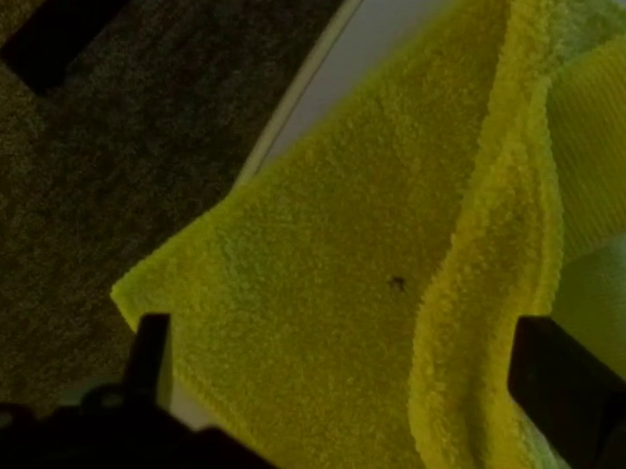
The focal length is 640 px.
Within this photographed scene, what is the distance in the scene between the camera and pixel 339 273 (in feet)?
0.700

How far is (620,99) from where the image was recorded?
18.9cm

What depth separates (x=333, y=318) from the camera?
217 millimetres

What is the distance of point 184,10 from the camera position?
0.865m

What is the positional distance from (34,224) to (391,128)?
822 mm

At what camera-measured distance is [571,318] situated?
215 millimetres

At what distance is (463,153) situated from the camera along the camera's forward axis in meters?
0.210

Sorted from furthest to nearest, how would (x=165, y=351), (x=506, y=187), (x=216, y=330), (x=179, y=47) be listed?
(x=179, y=47) > (x=216, y=330) > (x=506, y=187) > (x=165, y=351)

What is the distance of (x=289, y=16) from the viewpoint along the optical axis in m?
0.887

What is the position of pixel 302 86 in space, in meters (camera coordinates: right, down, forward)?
(-0.004, -0.047, 0.203)

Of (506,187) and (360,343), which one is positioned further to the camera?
(360,343)

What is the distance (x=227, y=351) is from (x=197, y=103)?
2.406 ft

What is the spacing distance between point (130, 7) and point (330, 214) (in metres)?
0.759

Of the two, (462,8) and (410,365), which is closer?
(462,8)

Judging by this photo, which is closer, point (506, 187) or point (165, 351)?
point (165, 351)

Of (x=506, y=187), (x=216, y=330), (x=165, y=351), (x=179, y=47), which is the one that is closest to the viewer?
(x=165, y=351)

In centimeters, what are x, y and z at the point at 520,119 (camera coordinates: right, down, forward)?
(5.7, -3.2, 18.7)

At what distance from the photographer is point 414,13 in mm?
201

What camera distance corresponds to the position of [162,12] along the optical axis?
861 mm

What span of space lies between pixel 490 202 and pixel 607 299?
6.0 centimetres

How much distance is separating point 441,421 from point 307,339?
4.9cm

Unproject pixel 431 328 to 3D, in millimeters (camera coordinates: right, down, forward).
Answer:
(35, 28, 198)

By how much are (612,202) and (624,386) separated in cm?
7.6
